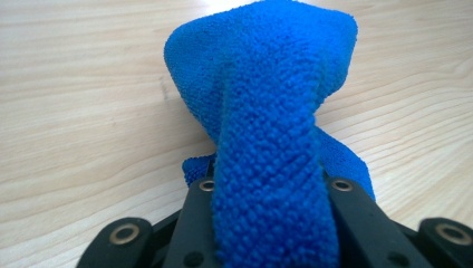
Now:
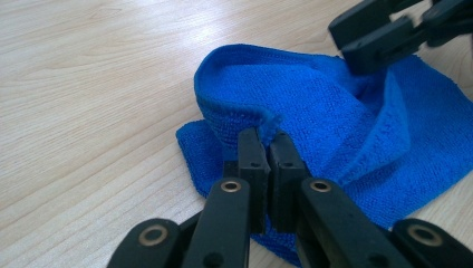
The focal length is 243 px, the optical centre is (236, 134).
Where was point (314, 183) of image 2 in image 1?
on the gripper
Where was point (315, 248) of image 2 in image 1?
on the gripper
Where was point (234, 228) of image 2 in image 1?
on the gripper
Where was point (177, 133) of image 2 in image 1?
moved
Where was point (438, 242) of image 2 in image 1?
on the gripper
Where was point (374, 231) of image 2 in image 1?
on the gripper
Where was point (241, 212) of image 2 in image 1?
on the gripper
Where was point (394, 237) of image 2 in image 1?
on the gripper
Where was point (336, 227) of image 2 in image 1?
on the gripper
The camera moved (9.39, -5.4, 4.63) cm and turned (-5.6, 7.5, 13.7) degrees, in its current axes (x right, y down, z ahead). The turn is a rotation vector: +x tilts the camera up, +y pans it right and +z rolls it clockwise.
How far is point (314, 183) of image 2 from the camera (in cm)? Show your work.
Same point in image 1: it moves with the camera, so can't triangulate
Depth by eye ≈ 7.2 cm
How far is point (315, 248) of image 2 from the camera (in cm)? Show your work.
Same point in image 1: it moves with the camera, so can't triangulate
Depth by eye ≈ 6.6 cm
